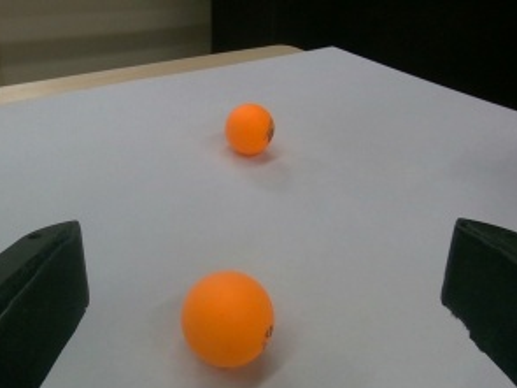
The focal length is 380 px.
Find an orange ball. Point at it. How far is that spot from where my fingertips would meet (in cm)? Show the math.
Where the fingertips would meet: pixel (258, 236), depth ≈ 11.4 cm
Orange ball: pixel (226, 308), depth ≈ 15.0 cm
Ahead = object depth - fingertip depth = 15.0 - 11.4 = 3.6 cm
Right of the fingertips ≈ -0.9 cm
Down from the fingertips ≈ 3.1 cm
Straight-line distance = √(ahead² + right² + down²) = √(3.6² + (-0.9)² + 3.1²) = 4.8 cm
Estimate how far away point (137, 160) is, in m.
0.30
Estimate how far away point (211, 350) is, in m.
0.15
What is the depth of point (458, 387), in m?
0.17
